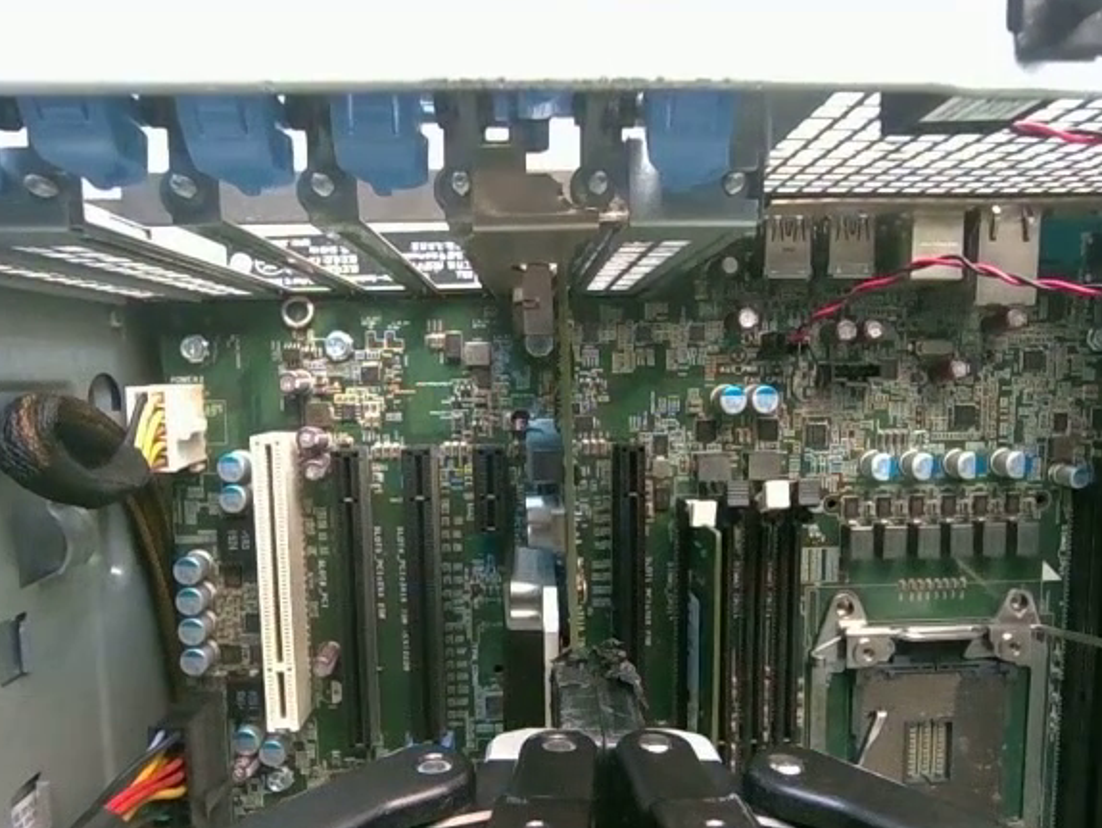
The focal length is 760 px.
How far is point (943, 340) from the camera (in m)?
0.225
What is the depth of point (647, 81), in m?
0.073
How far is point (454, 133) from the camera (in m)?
0.110
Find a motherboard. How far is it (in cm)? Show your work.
Position in the image: (811, 517)
Edges: (175, 518), (1068, 542)
Apparent size = √((1068 - 175)² + (542 - 518)²) = 893 px
True size ≈ 27.4 cm
Distance from the camera = focal length × true size / apparent size = 760 × 27.4 / 893 = 23.3 cm
